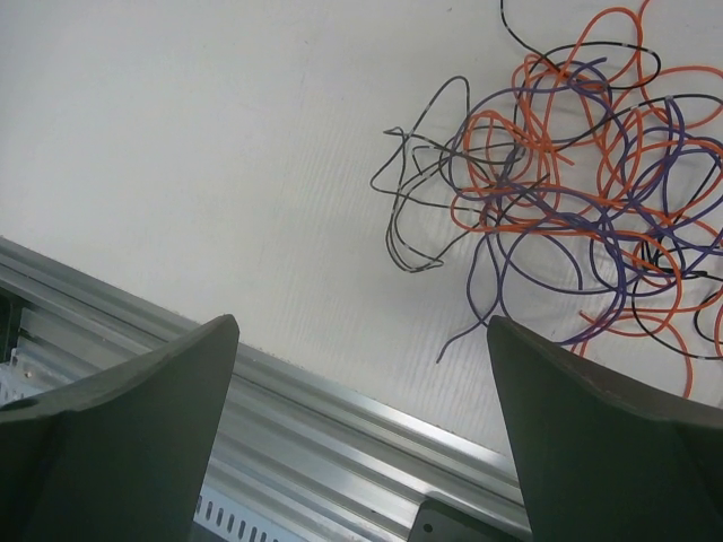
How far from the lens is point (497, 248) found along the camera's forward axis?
28.5 cm

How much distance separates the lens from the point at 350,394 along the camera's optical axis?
32.4 centimetres

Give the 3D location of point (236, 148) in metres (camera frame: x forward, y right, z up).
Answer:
(0.338, -0.099, 0.095)

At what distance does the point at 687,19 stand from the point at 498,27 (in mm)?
104

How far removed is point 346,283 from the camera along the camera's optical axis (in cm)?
31.8

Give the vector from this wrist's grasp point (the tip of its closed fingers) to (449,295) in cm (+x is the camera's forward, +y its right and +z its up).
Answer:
(14.8, 5.7, 0.2)

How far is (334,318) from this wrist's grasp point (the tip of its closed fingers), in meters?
0.175

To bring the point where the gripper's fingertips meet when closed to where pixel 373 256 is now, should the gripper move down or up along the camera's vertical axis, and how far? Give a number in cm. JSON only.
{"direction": "up", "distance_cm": 2.8}

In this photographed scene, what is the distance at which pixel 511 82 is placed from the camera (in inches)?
11.08

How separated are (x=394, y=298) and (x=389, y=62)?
0.162m

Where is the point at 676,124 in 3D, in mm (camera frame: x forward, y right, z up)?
(251, 177, 83)

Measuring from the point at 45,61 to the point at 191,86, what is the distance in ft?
0.523

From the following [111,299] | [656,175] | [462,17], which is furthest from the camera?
[111,299]

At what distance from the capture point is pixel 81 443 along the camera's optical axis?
69 millimetres

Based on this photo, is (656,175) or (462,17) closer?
(656,175)

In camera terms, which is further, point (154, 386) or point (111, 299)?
point (111, 299)

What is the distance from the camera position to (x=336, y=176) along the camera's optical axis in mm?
316

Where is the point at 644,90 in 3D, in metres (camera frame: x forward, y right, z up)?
(0.254, 0.160, 0.104)

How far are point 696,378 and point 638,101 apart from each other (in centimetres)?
16.5

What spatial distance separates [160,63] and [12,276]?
0.846 feet

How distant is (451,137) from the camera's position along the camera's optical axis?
292 millimetres

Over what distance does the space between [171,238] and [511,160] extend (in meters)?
0.269

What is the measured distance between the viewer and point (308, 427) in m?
0.334

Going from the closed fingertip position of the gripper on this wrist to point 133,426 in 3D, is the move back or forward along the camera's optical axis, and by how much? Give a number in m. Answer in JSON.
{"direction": "back", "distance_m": 0.065}

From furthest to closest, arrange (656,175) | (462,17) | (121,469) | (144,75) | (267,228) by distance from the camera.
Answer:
1. (144,75)
2. (267,228)
3. (462,17)
4. (656,175)
5. (121,469)

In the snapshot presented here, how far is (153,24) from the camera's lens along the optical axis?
0.356 meters

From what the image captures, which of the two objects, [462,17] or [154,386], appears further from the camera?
[462,17]
